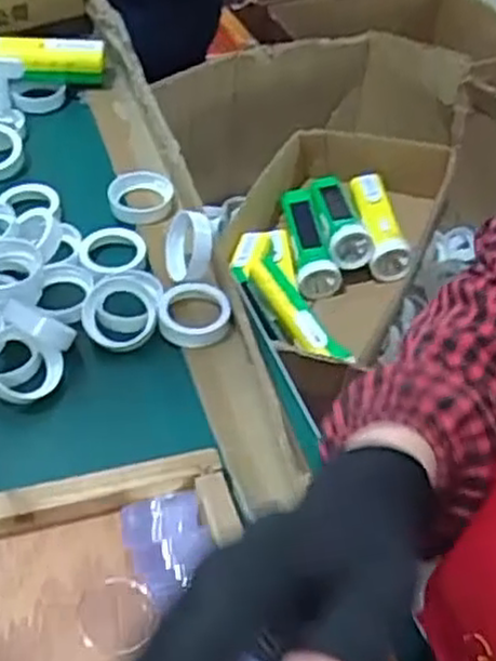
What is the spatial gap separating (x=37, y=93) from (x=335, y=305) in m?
0.443

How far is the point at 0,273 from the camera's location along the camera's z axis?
1.980 ft

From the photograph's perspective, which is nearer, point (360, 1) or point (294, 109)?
point (294, 109)

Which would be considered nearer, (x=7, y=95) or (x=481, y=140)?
(x=7, y=95)

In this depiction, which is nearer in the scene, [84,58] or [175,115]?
[84,58]

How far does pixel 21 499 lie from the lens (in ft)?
1.488

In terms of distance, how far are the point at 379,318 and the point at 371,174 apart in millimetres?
199

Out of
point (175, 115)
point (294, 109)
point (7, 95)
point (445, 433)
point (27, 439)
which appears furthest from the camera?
point (294, 109)

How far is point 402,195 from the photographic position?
1090 mm

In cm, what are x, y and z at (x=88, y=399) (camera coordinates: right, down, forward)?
(-11.5, 5.0, 55.0)

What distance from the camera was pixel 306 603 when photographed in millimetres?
249

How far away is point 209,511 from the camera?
0.466m

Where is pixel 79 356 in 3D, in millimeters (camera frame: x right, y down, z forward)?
(-124, 19, 563)

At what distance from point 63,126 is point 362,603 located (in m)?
0.645

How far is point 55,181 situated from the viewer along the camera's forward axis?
721mm

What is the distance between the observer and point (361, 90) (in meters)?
1.212

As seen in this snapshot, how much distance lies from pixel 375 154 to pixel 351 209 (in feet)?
0.253

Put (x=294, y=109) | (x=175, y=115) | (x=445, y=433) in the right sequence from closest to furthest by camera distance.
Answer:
(x=445, y=433), (x=175, y=115), (x=294, y=109)

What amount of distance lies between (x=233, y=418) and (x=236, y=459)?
0.033m

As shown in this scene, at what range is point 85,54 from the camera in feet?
2.608

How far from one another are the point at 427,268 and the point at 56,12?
0.641m

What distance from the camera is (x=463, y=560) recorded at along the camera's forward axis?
327mm

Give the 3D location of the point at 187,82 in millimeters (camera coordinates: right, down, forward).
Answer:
(-86, -341, 1114)
